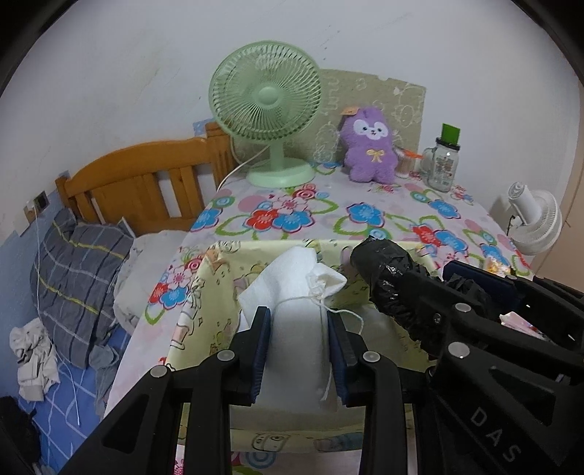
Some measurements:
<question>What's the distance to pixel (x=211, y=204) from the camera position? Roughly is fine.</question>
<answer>18 in</answer>
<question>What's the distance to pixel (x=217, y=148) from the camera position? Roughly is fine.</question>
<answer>22 in</answer>
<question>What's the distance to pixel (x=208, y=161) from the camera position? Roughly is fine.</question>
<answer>24 in</answer>
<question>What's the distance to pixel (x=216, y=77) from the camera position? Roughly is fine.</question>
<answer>12 in</answer>
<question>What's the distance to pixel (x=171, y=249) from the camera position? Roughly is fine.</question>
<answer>18 in</answer>
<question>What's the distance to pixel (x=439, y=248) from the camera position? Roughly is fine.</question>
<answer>13 in</answer>
